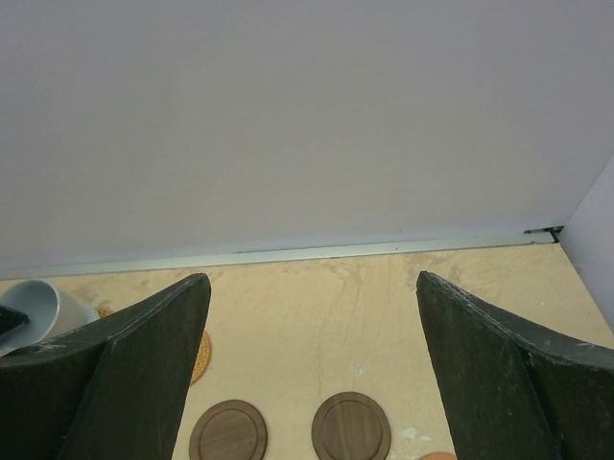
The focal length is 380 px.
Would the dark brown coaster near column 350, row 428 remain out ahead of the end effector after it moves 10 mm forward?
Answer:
yes
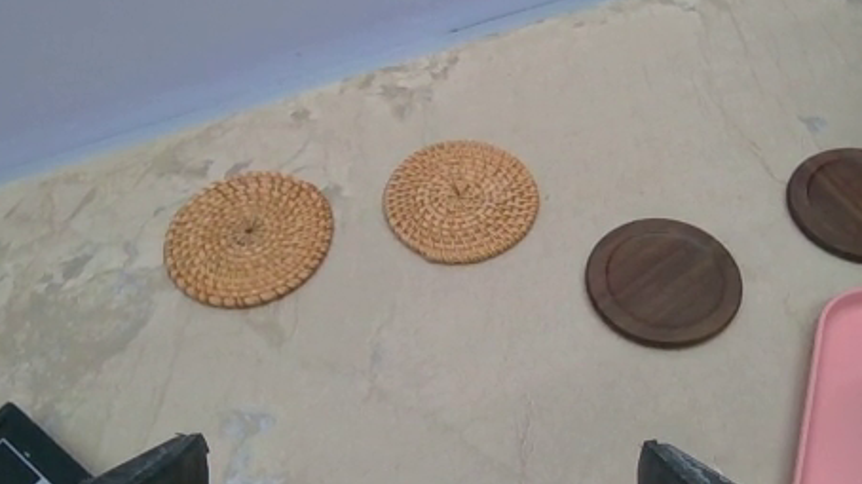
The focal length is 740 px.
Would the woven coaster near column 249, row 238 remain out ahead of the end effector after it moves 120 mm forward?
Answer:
yes
